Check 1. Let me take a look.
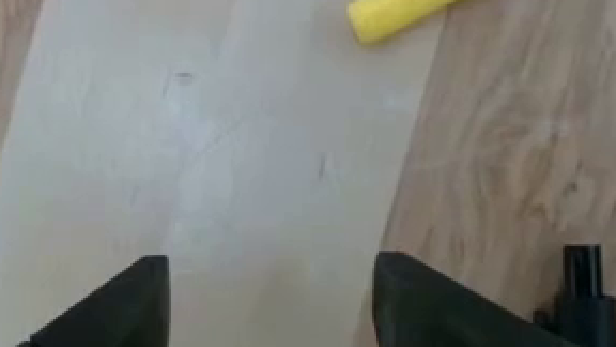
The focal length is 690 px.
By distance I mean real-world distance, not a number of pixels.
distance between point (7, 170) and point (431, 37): 9.9 cm.
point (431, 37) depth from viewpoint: 14.7 cm.
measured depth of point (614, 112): 14.3 cm.
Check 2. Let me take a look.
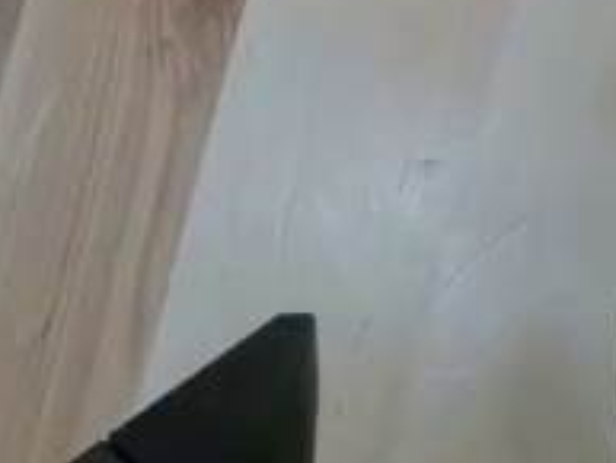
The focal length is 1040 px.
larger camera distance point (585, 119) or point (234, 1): Point (234, 1).
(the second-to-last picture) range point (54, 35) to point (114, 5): 1.6 cm.
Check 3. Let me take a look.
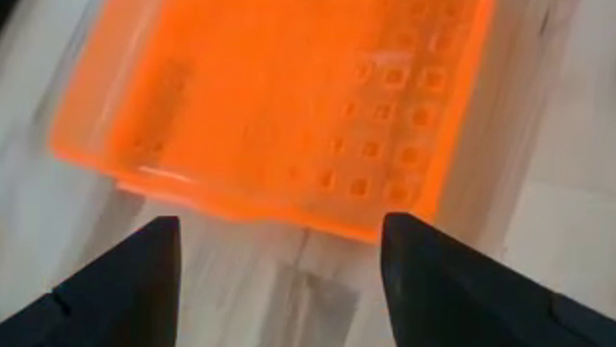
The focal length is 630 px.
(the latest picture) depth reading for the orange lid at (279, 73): 30.4 cm.
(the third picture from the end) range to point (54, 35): 15.4 cm.
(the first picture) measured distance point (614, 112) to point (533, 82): 1.6 cm.
